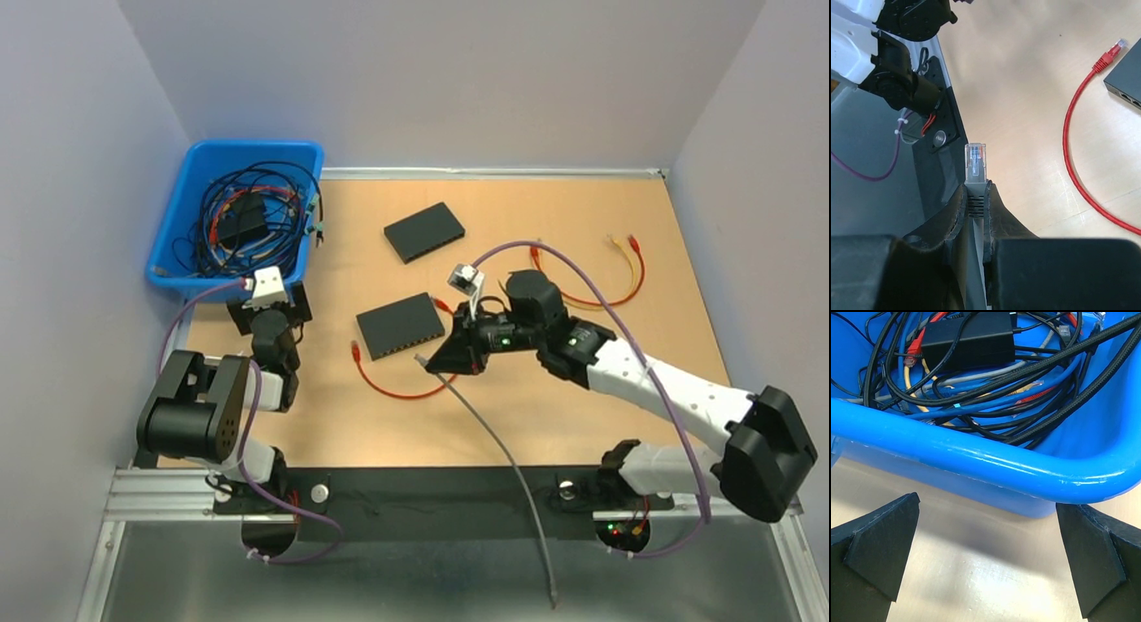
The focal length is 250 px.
The lateral shift required before the jaws line up with the blue bin at column 1047, row 467 is 2.5 centimetres right.
